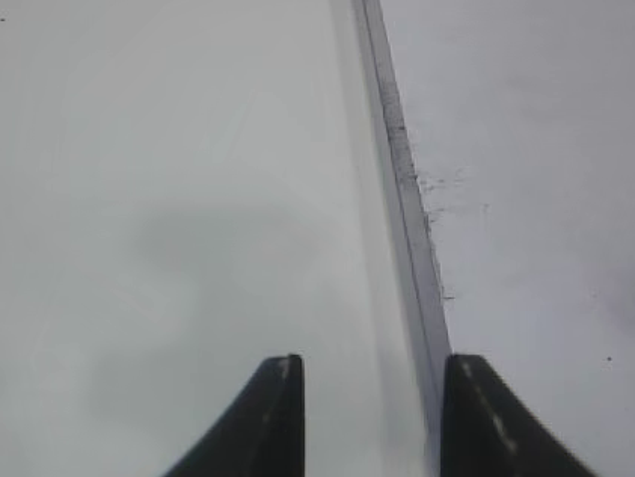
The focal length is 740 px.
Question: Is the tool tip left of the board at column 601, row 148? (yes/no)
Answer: Yes

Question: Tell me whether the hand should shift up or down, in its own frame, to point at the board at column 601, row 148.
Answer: Down

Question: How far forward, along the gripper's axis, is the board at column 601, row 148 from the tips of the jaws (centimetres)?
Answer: 29.7 centimetres

